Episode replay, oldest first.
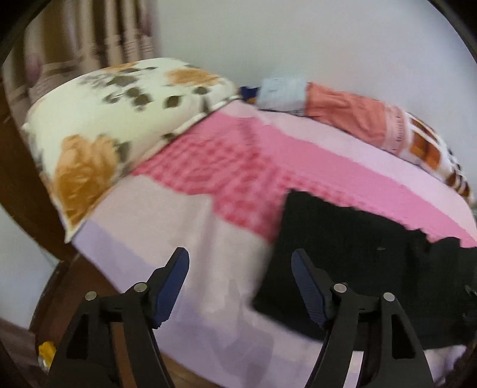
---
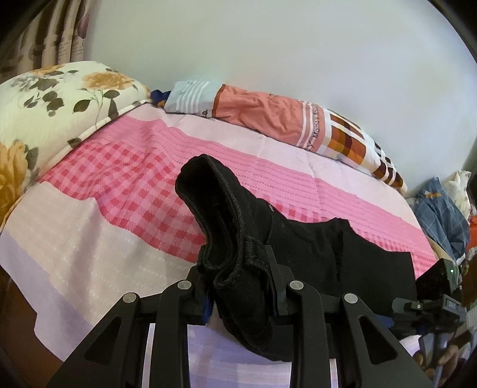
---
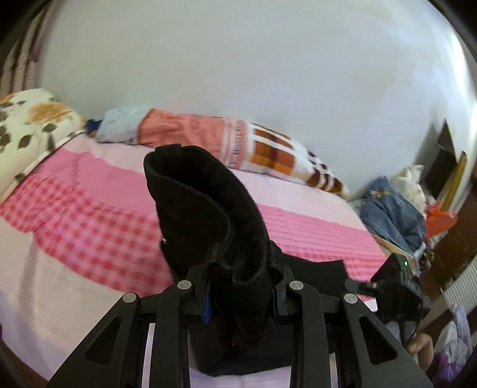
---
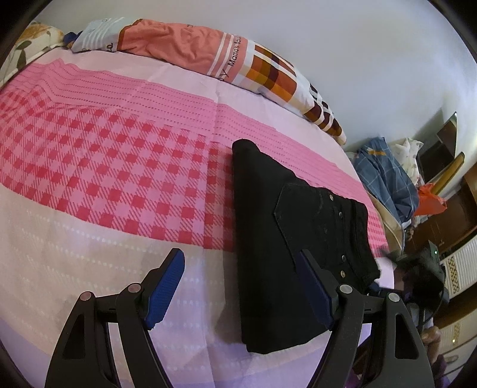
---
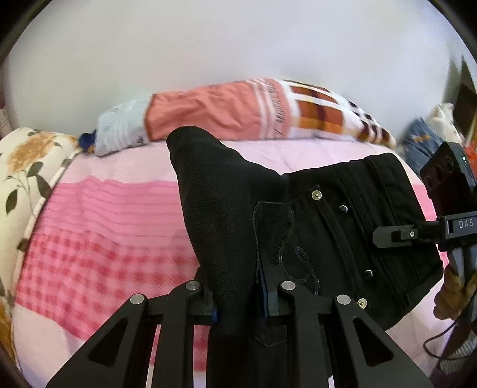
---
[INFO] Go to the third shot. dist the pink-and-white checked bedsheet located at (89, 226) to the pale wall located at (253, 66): 66.9 cm
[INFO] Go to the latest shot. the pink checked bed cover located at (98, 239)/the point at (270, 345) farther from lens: The pink checked bed cover located at (98, 239)
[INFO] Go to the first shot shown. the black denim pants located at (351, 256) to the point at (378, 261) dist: 5.1 cm
